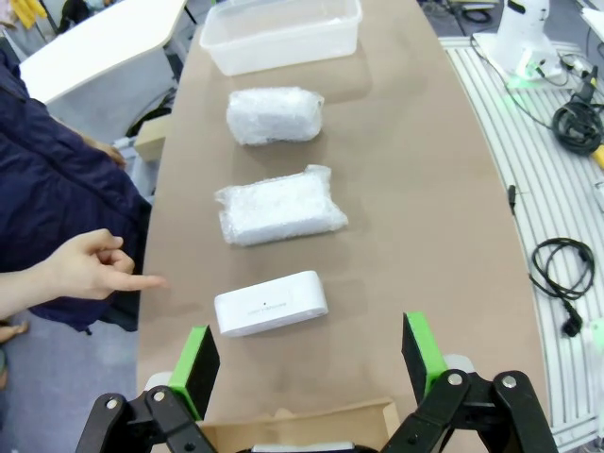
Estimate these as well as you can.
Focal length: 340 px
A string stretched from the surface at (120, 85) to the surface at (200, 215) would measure 8.1 ft.
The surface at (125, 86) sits 7.5 ft from the camera.
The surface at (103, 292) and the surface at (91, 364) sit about 5.0 ft from each other.
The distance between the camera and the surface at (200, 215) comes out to 1.8 ft.
